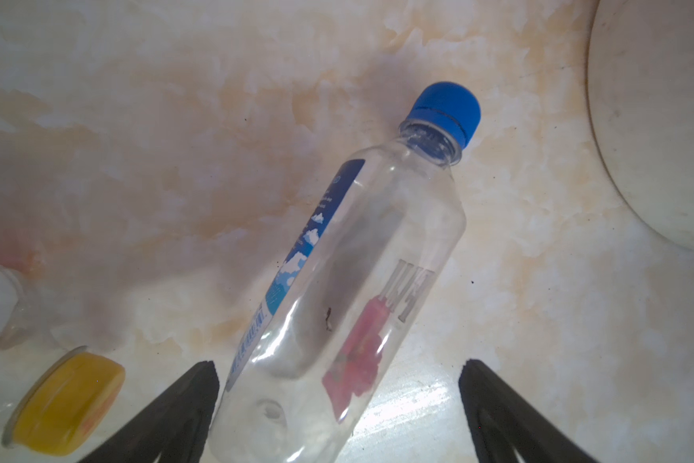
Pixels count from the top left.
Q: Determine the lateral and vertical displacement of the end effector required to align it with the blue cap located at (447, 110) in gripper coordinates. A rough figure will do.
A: right: 2 in; up: 3 in
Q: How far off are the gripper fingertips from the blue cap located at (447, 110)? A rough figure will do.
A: 4 in
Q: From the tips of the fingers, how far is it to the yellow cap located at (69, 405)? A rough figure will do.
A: 4 in
